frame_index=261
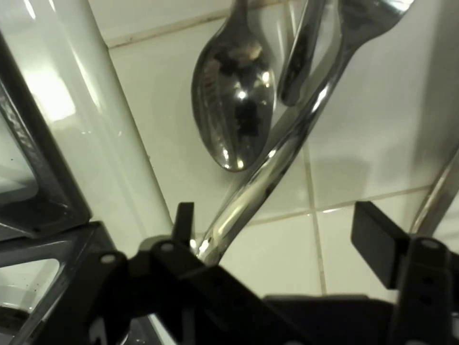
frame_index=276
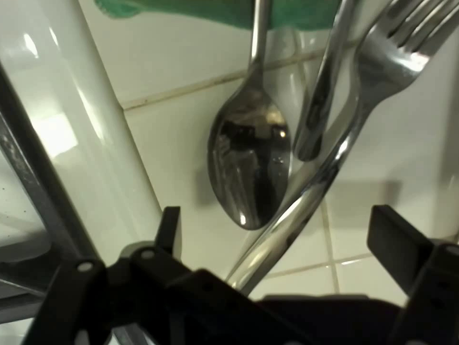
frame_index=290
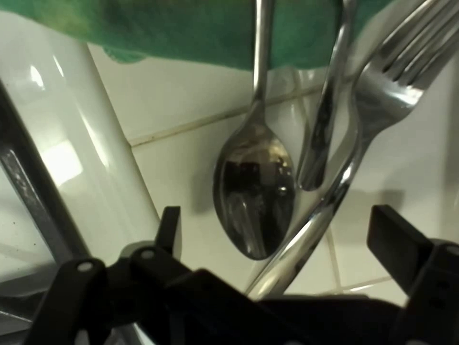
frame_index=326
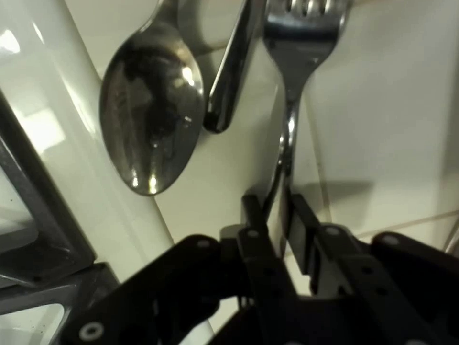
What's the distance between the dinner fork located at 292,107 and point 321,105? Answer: About 1.4 cm.
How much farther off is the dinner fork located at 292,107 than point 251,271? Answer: About 4.9 cm.
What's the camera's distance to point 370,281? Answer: About 9.4 cm.
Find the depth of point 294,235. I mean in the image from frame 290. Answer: About 18.1 cm.
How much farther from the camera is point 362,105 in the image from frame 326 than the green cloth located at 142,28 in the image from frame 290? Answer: 5.2 cm.
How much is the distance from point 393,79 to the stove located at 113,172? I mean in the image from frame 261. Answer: About 14.6 cm.
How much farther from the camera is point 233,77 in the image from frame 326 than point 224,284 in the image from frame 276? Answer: 4.5 cm.
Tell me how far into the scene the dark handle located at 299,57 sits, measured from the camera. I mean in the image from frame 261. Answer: About 15.7 cm.
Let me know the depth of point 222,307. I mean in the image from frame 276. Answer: About 8.4 cm.
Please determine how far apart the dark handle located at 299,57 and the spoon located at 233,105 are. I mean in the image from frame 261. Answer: About 4.0 cm.
